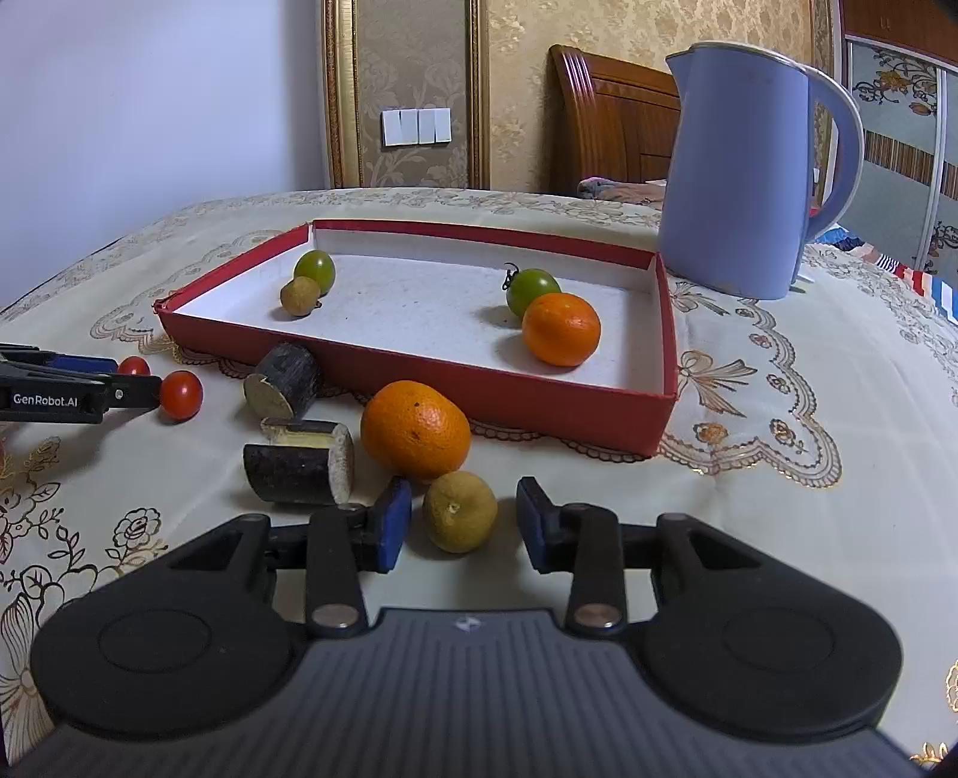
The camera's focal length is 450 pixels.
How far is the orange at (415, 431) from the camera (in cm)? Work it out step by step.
True span ≈ 4.1 cm
Edges: (365, 406), (466, 456)
Span in pixels = √((466 − 365)² + (456 − 406)²) = 113 px
Distance from the camera = focal length × true span / span in pixels = 450 × 4.1 / 113 = 16.3 cm
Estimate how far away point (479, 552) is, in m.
0.15
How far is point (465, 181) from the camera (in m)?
1.07
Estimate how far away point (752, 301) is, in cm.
32.9
